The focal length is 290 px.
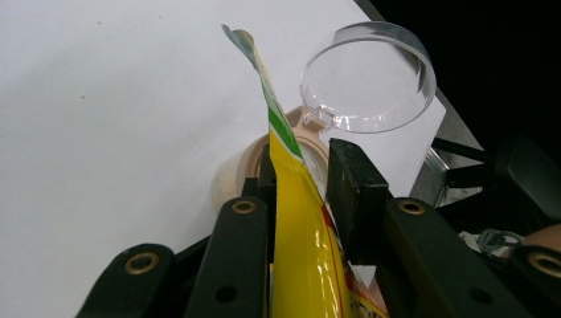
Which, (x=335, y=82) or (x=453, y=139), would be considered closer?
(x=335, y=82)

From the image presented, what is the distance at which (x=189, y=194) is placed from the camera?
10.21 inches

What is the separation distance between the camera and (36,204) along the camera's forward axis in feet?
0.68

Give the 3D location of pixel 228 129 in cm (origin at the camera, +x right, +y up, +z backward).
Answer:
(-5.2, 3.0, -28.7)

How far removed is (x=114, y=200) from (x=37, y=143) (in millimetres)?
69

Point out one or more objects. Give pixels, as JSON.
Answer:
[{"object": "jar", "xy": [256, 163]}]

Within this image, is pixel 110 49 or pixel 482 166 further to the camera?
pixel 482 166

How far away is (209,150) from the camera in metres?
0.28

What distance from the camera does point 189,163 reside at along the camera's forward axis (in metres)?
0.26

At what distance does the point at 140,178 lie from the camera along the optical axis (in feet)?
0.80

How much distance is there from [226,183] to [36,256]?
150 millimetres

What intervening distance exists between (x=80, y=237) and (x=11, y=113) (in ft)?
0.34

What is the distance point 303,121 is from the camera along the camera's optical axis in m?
0.22

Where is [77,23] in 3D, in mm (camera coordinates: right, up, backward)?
(-173, 116, -243)

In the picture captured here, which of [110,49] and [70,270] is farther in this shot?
[110,49]

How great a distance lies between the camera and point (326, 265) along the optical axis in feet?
0.24

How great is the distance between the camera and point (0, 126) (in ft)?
0.68
